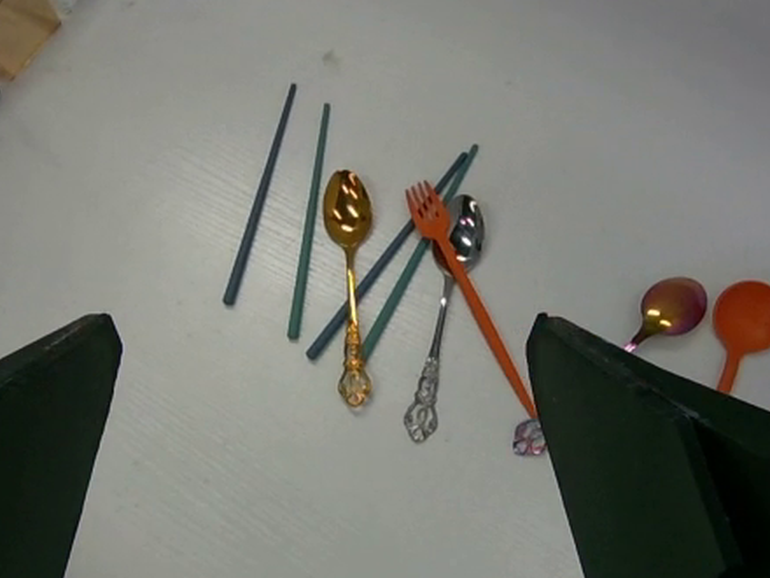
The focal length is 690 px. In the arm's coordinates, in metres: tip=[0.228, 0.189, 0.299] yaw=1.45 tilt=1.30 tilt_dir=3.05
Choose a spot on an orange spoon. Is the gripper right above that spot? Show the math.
Orange spoon: pixel (749, 314)
Where the gripper would land: (377, 477)
Offset right in the image ≈ 0.231 m
Offset up in the image ≈ 0.089 m
Image right, in the arm's axes = (cos(yaw), sin(yaw)) = (cos(1.45), sin(1.45)) = (0.121, 0.993)
Image up, in the arm's axes = (-sin(yaw), cos(yaw)) = (-0.993, 0.121)
Move = offset right · image right + offset up · image up = 0.231 · (0.121, 0.993) + 0.089 · (-0.993, 0.121) = (-0.060, 0.240) m
Goal = tip + move = (0.228, 0.189) + (-0.060, 0.240) = (0.168, 0.429) m
Distance to move = √((-0.060)² + 0.240²) = 0.247 m
Lined up (within 0.02 m)? 0.247 ≥ 0.02, so no
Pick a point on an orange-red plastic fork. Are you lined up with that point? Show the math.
Orange-red plastic fork: pixel (426, 209)
Where the gripper would land: (377, 477)
Offset right in the image ≈ 0.039 m
Offset up in the image ≈ 0.174 m
Image right, in the arm's axes = (cos(yaw), sin(yaw)) = (cos(1.45), sin(1.45)) = (0.121, 0.993)
Image up, in the arm's axes = (-sin(yaw), cos(yaw)) = (-0.993, 0.121)
Move = offset right · image right + offset up · image up = 0.039 · (0.121, 0.993) + 0.174 · (-0.993, 0.121) = (-0.168, 0.060) m
Goal = tip + move = (0.228, 0.189) + (-0.168, 0.060) = (0.060, 0.249) m
Distance to move = √((-0.168)² + 0.060²) = 0.178 m
Lined up (within 0.02 m)? 0.178 ≥ 0.02, so no
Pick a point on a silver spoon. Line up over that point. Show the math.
Silver spoon: pixel (466, 218)
Where the gripper would land: (377, 477)
Offset right in the image ≈ 0.064 m
Offset up in the image ≈ 0.161 m
Image right, in the arm's axes = (cos(yaw), sin(yaw)) = (cos(1.45), sin(1.45)) = (0.121, 0.993)
Image up, in the arm's axes = (-sin(yaw), cos(yaw)) = (-0.993, 0.121)
Move = offset right · image right + offset up · image up = 0.064 · (0.121, 0.993) + 0.161 · (-0.993, 0.121) = (-0.152, 0.083) m
Goal = tip + move = (0.228, 0.189) + (-0.152, 0.083) = (0.076, 0.272) m
Distance to move = √((-0.152)² + 0.083²) = 0.173 m
Lined up before the move (within 0.02 m)? 0.173 ≥ 0.02, so no
